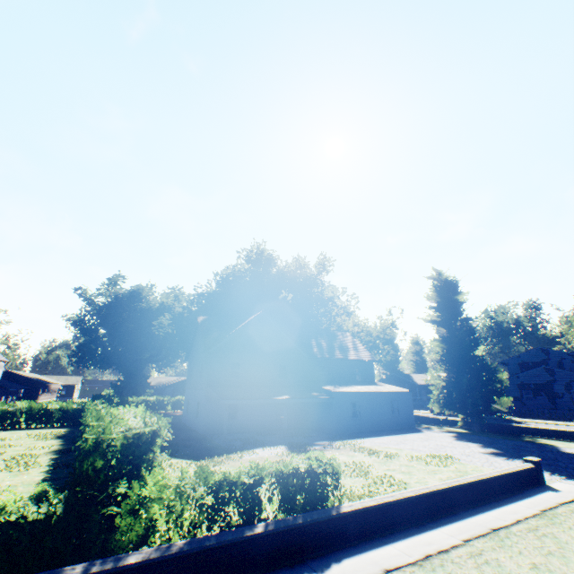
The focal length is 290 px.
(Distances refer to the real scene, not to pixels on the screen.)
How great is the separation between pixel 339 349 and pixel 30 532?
31.9 meters

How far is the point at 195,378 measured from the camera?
99.0 feet

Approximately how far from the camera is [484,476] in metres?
10.2

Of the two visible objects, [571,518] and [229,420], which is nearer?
[571,518]

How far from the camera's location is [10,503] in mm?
5184

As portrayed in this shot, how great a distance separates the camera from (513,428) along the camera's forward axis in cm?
2456

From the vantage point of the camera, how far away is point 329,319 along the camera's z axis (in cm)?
4566

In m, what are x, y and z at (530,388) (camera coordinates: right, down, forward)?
(33.78, 14.12, 39.81)

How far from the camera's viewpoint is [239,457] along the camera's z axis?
16203 millimetres

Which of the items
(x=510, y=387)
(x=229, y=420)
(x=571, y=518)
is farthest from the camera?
(x=510, y=387)

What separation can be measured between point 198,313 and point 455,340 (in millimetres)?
34037

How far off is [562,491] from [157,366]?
247 ft

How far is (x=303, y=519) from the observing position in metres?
6.86

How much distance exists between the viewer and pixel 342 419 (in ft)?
83.1

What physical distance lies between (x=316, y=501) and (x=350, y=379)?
2652cm

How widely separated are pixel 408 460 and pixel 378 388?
539 inches

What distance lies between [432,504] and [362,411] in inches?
736

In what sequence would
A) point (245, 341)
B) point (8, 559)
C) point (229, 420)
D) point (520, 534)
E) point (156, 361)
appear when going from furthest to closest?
point (156, 361) → point (245, 341) → point (229, 420) → point (520, 534) → point (8, 559)

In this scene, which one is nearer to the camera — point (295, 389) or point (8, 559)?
point (8, 559)

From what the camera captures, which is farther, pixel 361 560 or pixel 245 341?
pixel 245 341

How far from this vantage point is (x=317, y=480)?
8.07 meters

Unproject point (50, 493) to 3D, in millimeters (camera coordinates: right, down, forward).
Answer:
(-4944, 4325, 6004)

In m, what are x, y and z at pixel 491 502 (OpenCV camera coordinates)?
(6.95, 7.31, 9.73)
